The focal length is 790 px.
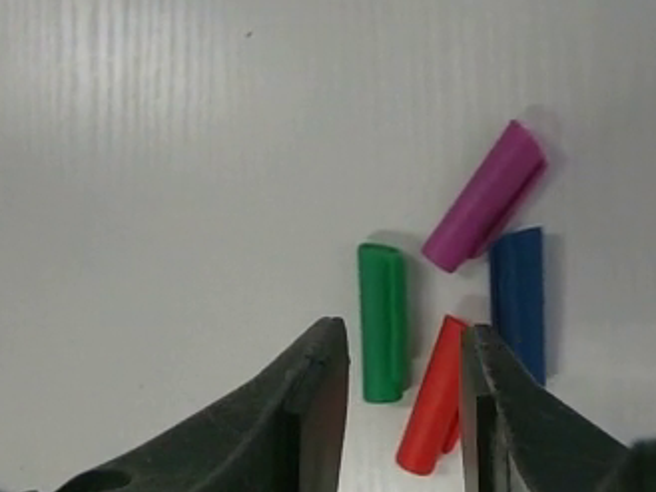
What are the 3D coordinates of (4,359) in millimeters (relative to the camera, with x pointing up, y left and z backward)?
(-33, 94, -244)

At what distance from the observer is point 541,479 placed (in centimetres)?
7.1

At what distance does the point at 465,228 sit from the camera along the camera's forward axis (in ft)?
0.65

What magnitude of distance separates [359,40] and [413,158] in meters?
0.04

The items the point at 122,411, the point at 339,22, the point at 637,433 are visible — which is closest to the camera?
the point at 637,433

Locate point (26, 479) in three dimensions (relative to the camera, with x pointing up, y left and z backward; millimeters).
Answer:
(-69, 88, -243)

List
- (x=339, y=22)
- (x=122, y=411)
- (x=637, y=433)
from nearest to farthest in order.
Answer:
(x=637, y=433) < (x=339, y=22) < (x=122, y=411)

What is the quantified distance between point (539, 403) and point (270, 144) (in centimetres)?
13.8

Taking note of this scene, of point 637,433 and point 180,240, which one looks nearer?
point 637,433

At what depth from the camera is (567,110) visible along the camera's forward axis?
197 millimetres

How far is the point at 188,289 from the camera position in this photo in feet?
0.75

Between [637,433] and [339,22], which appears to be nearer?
[637,433]

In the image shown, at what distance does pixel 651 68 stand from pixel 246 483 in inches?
6.28

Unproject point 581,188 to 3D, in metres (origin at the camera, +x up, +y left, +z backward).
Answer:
(0.015, -0.065, -0.196)

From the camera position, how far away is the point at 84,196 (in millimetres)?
236

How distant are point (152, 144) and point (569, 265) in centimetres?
12.1

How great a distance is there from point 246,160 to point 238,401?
12.6cm

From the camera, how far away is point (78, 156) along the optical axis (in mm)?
236

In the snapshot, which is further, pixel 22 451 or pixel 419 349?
pixel 22 451

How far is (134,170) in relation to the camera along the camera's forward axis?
231 millimetres

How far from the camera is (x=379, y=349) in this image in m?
0.20

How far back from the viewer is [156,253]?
230 millimetres

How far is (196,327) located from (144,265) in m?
0.02
